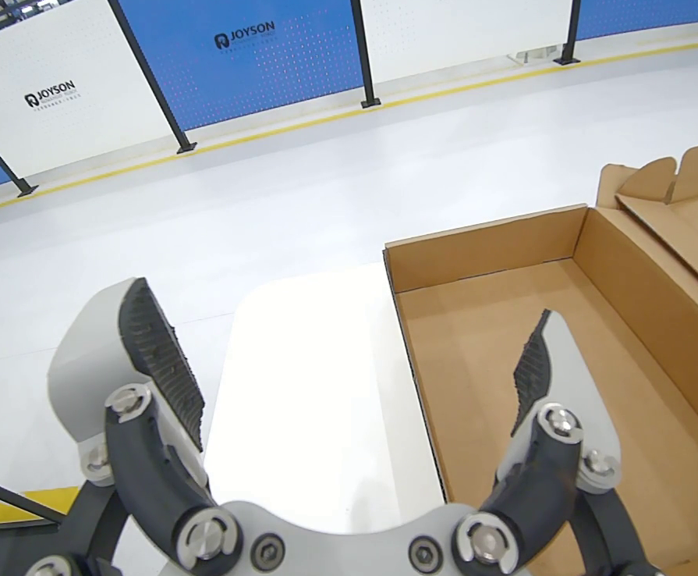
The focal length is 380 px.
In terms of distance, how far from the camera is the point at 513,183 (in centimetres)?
172.0

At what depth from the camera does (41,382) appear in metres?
1.39

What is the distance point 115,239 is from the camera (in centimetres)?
199.6

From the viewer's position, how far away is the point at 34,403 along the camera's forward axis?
132.2 cm

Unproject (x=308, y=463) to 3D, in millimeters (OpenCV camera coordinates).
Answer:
(-33, 144, 306)

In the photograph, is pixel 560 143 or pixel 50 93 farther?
pixel 50 93

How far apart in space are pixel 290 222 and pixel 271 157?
0.73 m

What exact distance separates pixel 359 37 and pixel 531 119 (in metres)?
1.19

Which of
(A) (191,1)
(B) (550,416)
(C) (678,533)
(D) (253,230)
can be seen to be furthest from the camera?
(A) (191,1)

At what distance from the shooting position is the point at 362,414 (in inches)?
12.95

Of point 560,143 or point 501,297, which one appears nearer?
point 501,297

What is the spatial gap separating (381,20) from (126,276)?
84.82 inches

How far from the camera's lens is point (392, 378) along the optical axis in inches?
13.80

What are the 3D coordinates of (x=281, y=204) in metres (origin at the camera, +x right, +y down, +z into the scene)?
(-0.345, -0.427, 1.929)

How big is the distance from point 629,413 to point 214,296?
4.874ft

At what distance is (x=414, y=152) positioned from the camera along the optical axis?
205.4cm

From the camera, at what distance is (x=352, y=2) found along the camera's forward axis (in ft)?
7.36

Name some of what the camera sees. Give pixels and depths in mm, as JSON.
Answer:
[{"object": "cardboard box", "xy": [649, 403], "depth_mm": 292}]
